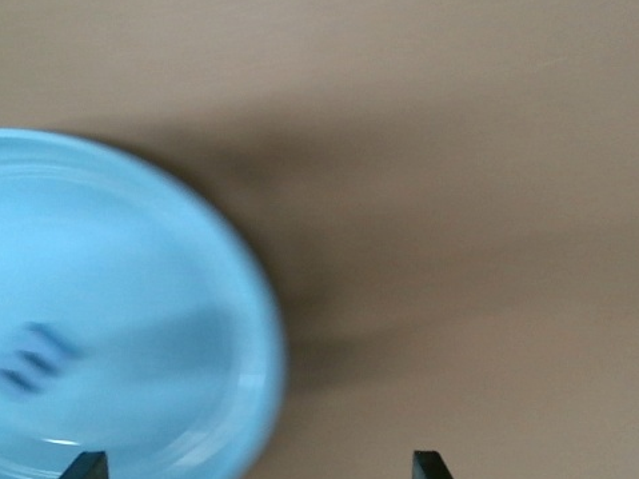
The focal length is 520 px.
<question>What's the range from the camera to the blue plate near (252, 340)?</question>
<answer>It's 22.5 centimeters away.</answer>
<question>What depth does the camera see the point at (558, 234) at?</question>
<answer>24.2 centimeters or so.</answer>
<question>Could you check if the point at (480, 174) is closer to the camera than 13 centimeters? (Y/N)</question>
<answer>N.</answer>
